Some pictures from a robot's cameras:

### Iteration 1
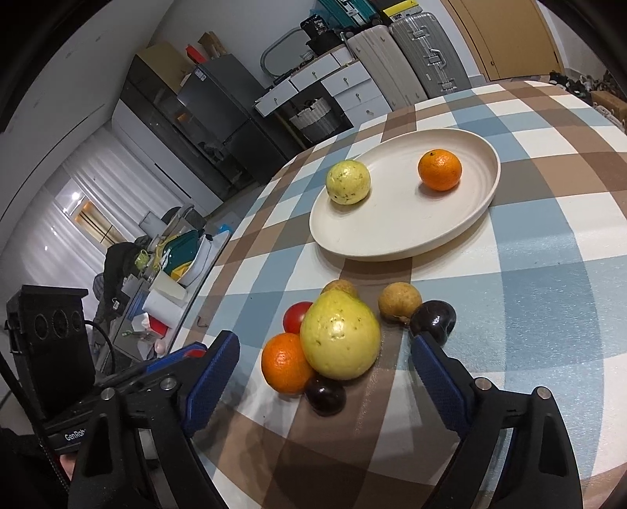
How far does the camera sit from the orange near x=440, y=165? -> 17.2 centimeters

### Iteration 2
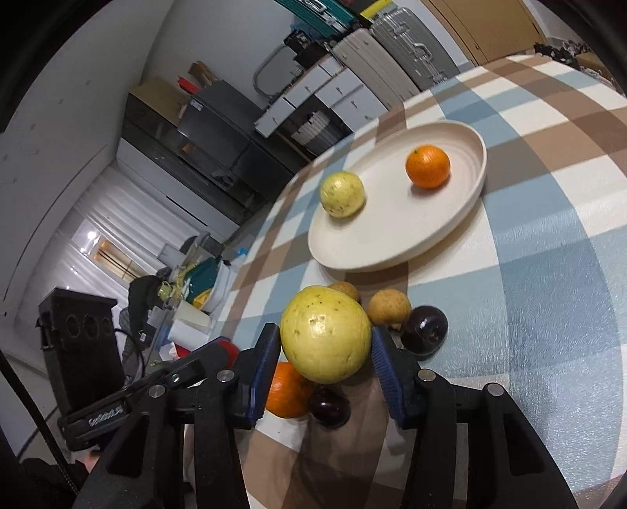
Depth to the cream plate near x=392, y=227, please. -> 20.5 centimeters
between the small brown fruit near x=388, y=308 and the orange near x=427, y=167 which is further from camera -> the orange
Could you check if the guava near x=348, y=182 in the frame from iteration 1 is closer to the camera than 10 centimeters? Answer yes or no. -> no
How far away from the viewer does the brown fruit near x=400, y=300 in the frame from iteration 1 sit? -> 13.7 centimeters
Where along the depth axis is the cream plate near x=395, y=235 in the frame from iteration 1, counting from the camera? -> 19.9 centimeters
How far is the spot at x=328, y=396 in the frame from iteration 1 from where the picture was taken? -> 12.7 centimeters
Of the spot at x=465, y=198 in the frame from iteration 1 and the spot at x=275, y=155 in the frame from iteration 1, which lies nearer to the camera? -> the spot at x=465, y=198 in the frame from iteration 1
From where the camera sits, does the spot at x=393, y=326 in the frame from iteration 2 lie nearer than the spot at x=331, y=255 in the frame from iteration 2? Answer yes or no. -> yes
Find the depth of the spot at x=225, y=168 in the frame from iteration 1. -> 251.8 centimeters
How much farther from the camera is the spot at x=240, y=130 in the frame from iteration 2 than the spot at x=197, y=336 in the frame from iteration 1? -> 150.9 centimeters
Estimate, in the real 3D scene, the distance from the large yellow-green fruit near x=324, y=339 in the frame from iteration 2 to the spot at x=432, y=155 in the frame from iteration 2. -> 16.5 centimeters
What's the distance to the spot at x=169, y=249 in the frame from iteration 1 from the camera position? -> 82.3 centimeters
